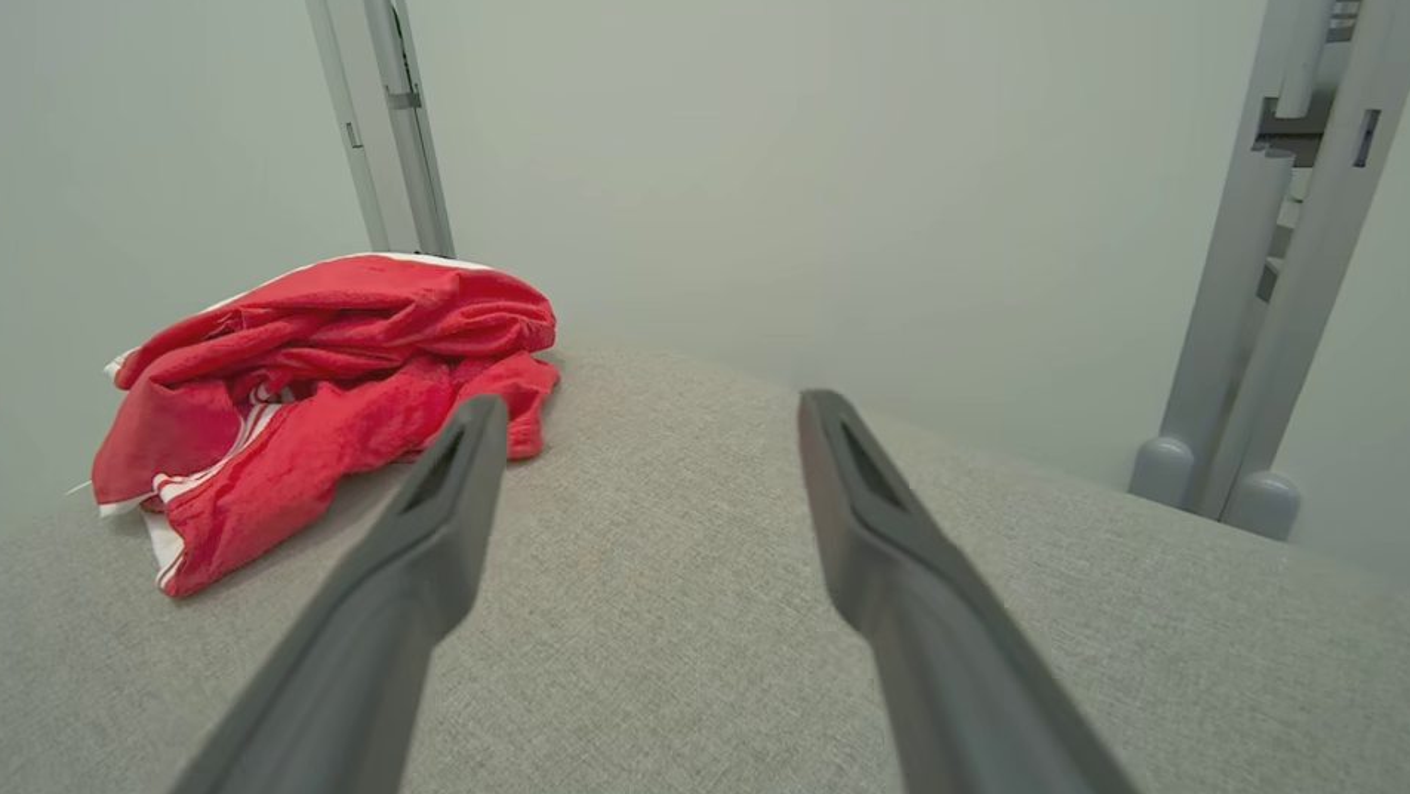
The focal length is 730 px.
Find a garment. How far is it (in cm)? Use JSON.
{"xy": [305, 382], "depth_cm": 41.2}
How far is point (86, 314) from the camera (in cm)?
93.8
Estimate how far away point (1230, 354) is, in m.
0.524
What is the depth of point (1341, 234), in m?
0.451
